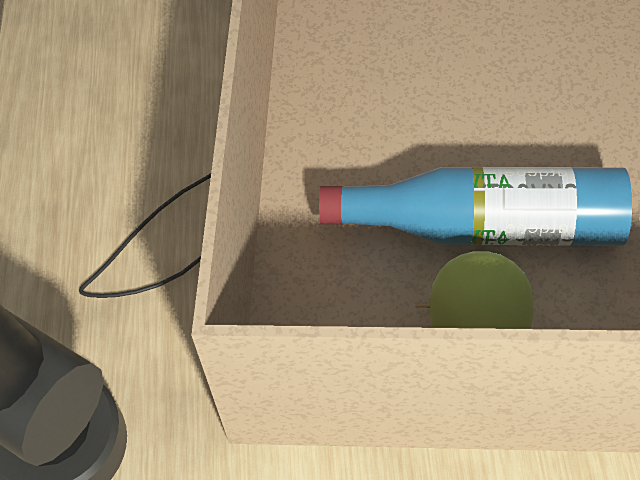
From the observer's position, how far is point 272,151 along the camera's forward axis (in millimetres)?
854

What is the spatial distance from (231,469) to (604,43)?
0.50 meters

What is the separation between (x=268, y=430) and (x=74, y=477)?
0.13m

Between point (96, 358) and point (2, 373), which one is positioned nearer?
point (2, 373)

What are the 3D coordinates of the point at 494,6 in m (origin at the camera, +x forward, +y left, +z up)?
(0.930, -0.161, 0.215)

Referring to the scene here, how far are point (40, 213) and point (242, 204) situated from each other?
0.21 metres

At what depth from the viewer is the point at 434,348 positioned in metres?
0.58

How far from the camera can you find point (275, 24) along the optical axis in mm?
930

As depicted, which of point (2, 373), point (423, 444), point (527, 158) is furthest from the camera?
point (527, 158)

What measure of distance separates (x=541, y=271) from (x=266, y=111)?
0.886 feet

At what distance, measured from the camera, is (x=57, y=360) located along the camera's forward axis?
60.9 centimetres

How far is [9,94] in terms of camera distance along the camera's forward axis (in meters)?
0.91

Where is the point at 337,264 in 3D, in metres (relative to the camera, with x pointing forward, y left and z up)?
(0.791, -0.014, -0.019)

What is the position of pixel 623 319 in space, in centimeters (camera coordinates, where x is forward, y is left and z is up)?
(75.2, -22.6, -5.9)

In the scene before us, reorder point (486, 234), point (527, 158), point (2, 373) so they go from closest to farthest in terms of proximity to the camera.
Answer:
point (2, 373) < point (486, 234) < point (527, 158)

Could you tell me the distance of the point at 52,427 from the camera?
24.24 inches

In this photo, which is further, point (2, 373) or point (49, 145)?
point (49, 145)

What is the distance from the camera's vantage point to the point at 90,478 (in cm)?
68.0

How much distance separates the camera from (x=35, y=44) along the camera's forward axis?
3.080 feet

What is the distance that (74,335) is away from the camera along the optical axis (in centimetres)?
77.2

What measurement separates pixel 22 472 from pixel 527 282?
1.208 ft

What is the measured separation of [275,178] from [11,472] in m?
0.31
